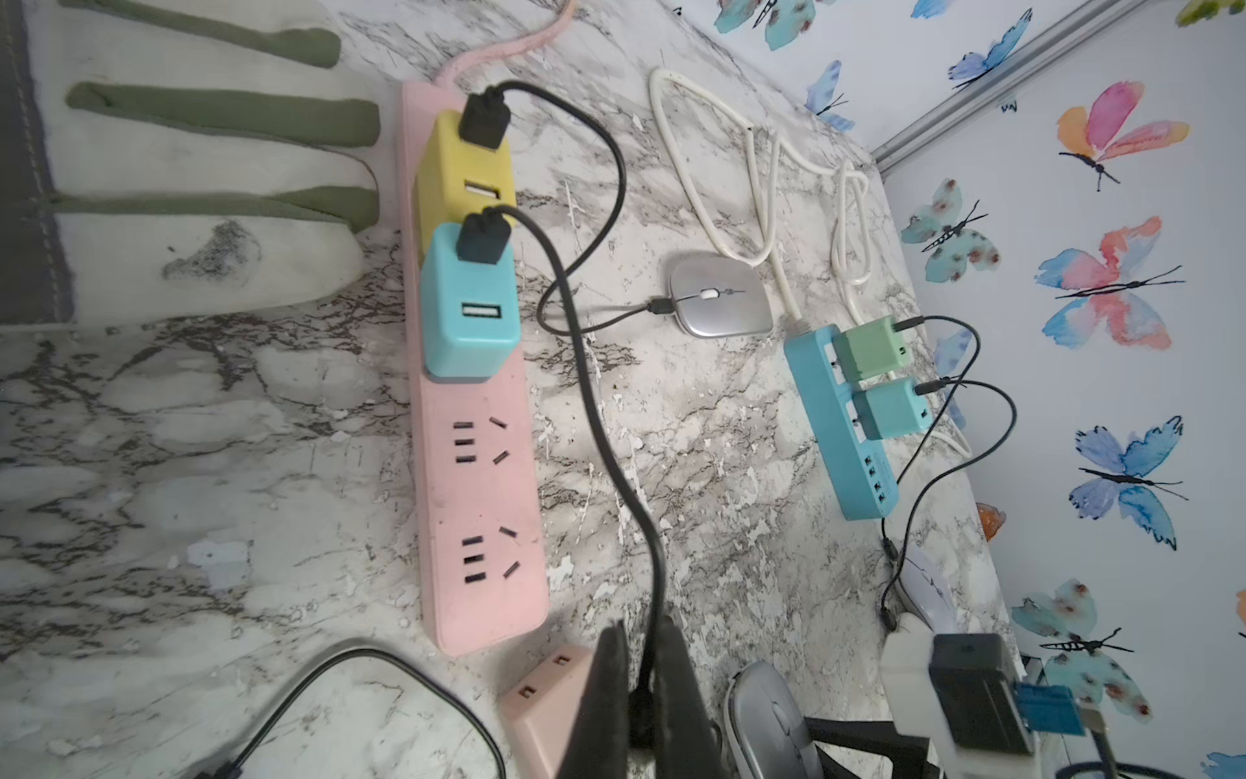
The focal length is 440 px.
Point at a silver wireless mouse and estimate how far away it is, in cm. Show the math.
Location: (716, 285)
Edges: (716, 254), (723, 337)
Apparent size = √((723 - 716)² + (337 - 254)²) = 83 px
Physical size ≈ 6.0 cm
Depth = focal length × physical size / apparent size = 440 × 6.0 / 83 = 31.8 cm
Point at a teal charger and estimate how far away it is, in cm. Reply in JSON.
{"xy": [469, 293], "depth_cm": 14.0}
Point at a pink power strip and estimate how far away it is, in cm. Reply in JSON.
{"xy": [474, 466], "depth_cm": 17.2}
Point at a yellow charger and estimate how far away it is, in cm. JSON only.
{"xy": [464, 180], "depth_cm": 14.9}
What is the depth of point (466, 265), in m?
0.141
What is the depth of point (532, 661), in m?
0.195
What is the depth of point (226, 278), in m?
0.154
